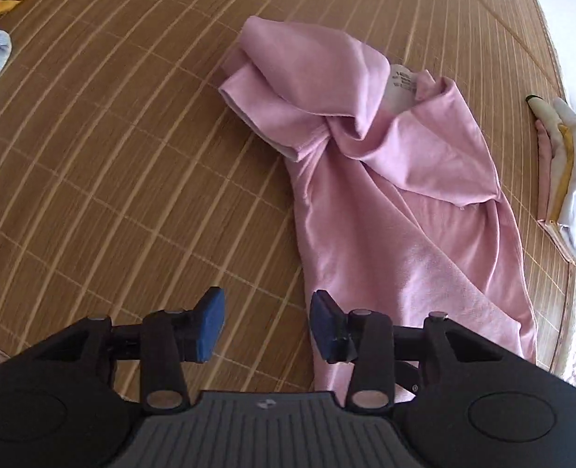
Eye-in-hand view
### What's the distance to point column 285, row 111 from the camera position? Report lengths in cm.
The depth is 27.2 cm.

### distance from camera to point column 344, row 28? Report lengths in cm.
It's roughly 33.2 cm from the lens.

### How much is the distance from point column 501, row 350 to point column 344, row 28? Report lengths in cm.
Around 36.1 cm.

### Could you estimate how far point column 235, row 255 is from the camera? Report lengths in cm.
Point column 235, row 255 sits about 25.8 cm away.

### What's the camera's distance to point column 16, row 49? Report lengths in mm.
Somewhere near 202 mm.

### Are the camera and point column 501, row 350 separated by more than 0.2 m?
No.

